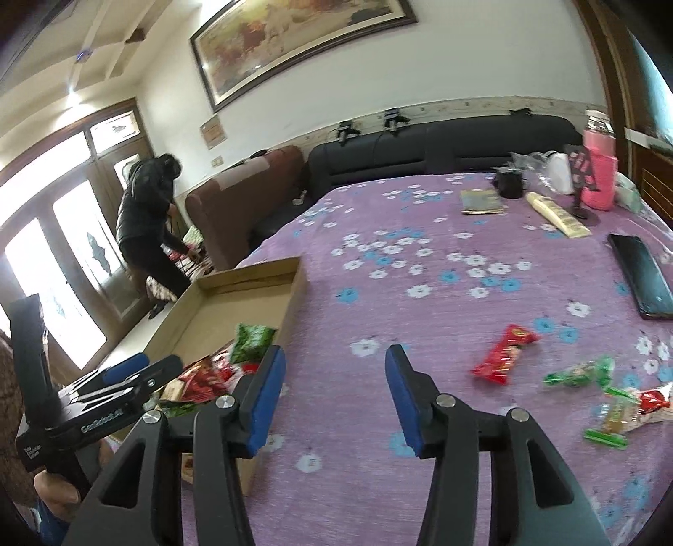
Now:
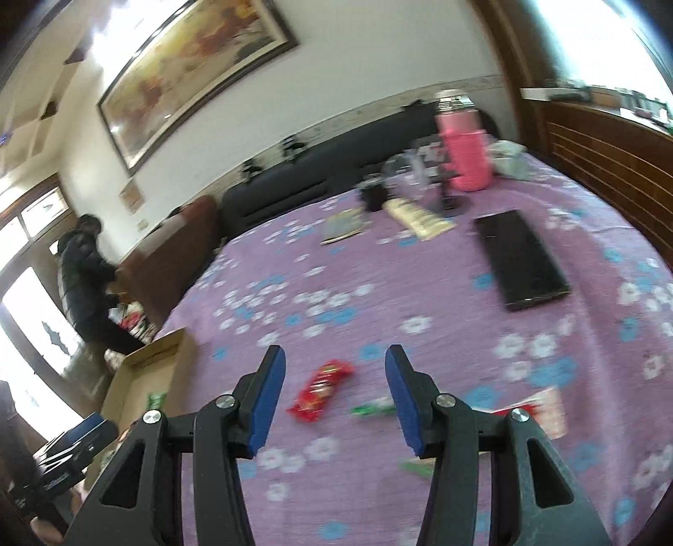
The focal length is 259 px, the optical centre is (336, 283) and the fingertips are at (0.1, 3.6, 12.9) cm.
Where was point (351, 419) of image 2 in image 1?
[536, 387]
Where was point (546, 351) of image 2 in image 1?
[666, 356]
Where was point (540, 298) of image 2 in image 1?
[661, 315]
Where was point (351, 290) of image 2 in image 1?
[510, 262]
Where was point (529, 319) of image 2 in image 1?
[654, 329]
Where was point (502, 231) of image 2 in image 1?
[634, 252]
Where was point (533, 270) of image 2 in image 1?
[657, 291]
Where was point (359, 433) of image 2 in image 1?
[543, 403]
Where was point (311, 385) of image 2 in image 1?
[501, 346]
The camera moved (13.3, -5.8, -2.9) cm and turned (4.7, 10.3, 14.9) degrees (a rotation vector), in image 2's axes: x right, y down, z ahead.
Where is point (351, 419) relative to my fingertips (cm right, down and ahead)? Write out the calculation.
In image 1: (536, 387)
Lens distortion: too large to triangulate
Depth by eye ≈ 19.4 cm
Right of the camera ≈ 1.3 cm
Down from the camera ≈ 11.3 cm
From the fingertips = (right, down, depth) − fingertips = (1.3, 11.3, 19.4) − (0.1, 3.6, 12.9) = (1.2, 7.7, 6.5) cm
Between the fingers? no
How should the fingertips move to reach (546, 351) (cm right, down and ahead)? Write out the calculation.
In image 1: (666, 356)
Lens distortion: too large to triangulate
Depth by eye ≈ 15.2 cm
Right of the camera ≈ 17.0 cm
Down from the camera ≈ 5.5 cm
From the fingertips = (right, down, depth) − fingertips = (17.0, 5.5, 15.2) − (0.1, 3.6, 12.9) = (16.9, 1.9, 2.3) cm
Between the fingers? no
